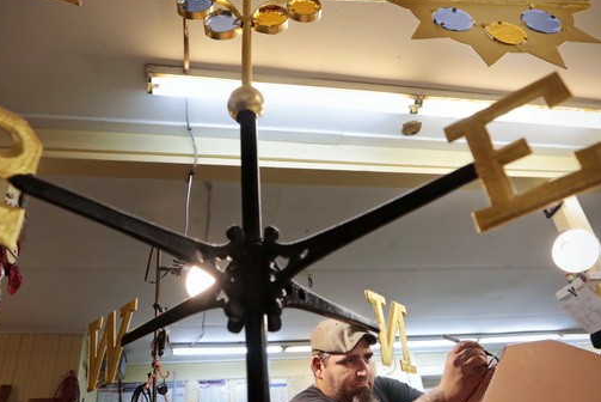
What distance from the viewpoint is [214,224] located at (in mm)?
3856

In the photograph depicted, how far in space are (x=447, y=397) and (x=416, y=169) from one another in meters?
2.30

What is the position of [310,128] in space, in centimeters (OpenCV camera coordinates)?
(5, -50, 299)

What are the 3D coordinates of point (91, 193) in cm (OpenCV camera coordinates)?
(-172, -6, 325)

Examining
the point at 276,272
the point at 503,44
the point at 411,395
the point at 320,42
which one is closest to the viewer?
the point at 276,272

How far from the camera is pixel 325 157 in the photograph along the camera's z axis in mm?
3029

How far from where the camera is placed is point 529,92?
0.55 m

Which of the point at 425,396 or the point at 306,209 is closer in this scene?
the point at 425,396

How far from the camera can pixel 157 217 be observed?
3.65 metres

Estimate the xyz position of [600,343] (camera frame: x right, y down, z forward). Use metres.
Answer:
(1.79, 0.88, 2.66)

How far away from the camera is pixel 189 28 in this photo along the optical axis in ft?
7.21

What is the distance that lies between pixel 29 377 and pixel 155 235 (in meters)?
7.06

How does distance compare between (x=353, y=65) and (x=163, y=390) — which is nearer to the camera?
(x=163, y=390)

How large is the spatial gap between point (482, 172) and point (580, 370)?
0.54m

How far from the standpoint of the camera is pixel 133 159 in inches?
104

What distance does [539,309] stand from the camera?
283 inches

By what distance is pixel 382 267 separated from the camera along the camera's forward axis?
5.07 meters

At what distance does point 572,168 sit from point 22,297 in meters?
5.96

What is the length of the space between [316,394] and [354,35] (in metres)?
1.84

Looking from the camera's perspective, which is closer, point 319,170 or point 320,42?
point 320,42

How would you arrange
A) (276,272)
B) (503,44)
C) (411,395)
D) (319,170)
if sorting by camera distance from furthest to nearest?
(319,170) → (411,395) → (503,44) → (276,272)

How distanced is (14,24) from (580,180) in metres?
2.50

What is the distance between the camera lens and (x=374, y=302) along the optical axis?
135 cm
